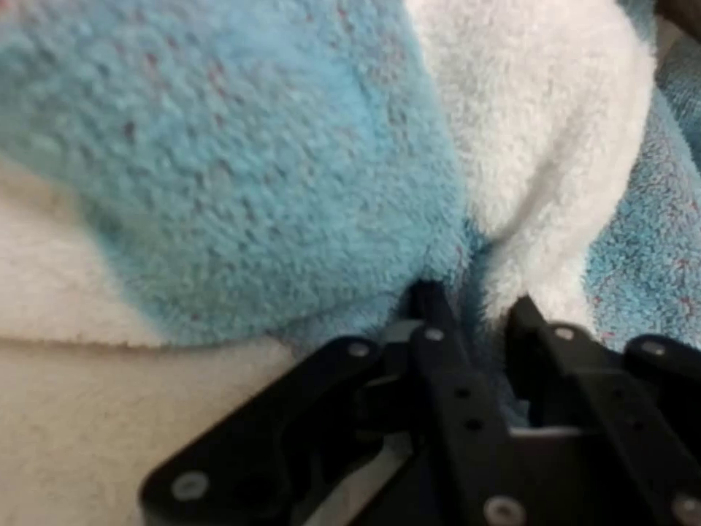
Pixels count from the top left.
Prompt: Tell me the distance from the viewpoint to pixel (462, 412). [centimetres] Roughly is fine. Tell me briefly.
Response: Close to 9 centimeters.

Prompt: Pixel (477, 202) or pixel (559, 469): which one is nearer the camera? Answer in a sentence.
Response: Pixel (559, 469) is closer to the camera.

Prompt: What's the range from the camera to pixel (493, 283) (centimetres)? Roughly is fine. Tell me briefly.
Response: Approximately 14 centimeters.

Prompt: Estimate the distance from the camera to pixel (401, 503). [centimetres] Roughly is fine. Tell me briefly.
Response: Close to 8 centimeters.

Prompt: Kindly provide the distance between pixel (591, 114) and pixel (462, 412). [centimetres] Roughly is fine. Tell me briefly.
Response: Close to 9 centimeters.

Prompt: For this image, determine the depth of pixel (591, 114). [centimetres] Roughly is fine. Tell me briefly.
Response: Estimated at 14 centimeters.

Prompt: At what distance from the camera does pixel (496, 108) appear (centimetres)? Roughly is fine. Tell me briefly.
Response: Maybe 14 centimeters.

